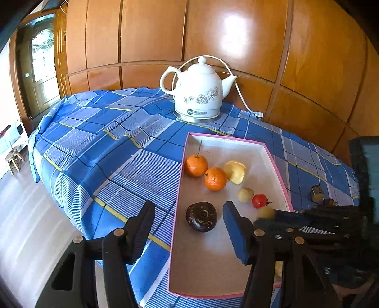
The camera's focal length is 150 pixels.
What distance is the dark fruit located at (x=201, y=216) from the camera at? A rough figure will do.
Approximately 184 mm.
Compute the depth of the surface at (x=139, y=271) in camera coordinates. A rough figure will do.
Approximately 149 mm.
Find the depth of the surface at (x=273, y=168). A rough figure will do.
Approximately 266 mm.
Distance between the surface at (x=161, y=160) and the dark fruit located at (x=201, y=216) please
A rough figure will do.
Approximately 155 mm.
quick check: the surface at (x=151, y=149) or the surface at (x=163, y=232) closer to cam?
The surface at (x=163, y=232).
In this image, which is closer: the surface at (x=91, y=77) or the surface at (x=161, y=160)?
The surface at (x=161, y=160).
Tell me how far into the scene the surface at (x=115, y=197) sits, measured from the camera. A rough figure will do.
Approximately 218 mm.
